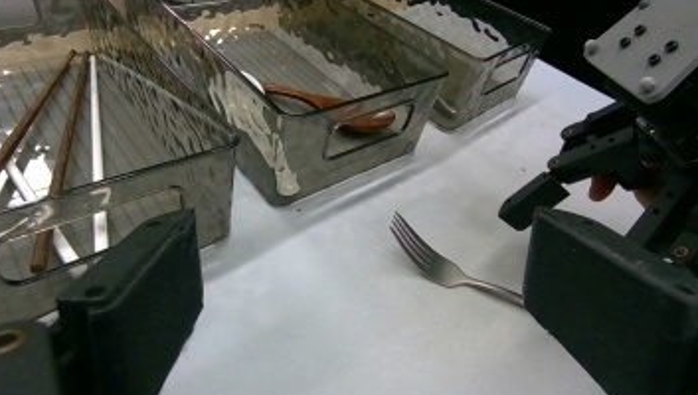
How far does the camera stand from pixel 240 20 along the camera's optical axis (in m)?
0.47

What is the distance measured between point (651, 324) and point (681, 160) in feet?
0.58

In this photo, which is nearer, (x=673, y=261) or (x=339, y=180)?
(x=673, y=261)

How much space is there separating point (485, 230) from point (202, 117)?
0.713 ft

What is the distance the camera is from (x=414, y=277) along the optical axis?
0.919ft

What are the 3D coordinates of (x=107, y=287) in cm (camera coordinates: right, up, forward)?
(-3.6, -1.3, 6.1)

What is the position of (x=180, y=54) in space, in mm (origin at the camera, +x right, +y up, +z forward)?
(-130, 110, 325)

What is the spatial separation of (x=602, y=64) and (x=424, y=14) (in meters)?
0.38

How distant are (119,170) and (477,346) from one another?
0.26 metres

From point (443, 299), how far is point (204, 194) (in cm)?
15.9

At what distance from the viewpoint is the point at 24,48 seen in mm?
345

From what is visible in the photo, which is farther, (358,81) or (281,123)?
(358,81)

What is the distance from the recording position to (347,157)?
12.16 inches

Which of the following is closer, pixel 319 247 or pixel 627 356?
pixel 627 356

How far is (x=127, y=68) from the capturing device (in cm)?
31.8

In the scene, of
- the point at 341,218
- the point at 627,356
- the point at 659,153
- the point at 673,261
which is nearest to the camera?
the point at 627,356

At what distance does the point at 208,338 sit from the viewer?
22.0cm

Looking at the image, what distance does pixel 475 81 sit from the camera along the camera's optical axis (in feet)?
1.25

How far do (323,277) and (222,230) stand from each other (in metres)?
0.07

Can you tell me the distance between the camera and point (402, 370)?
0.762ft

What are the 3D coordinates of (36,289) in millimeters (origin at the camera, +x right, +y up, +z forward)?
(-145, -43, 191)

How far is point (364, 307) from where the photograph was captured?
10.09 inches

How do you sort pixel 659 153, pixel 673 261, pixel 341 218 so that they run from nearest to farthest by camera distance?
1. pixel 673 261
2. pixel 659 153
3. pixel 341 218
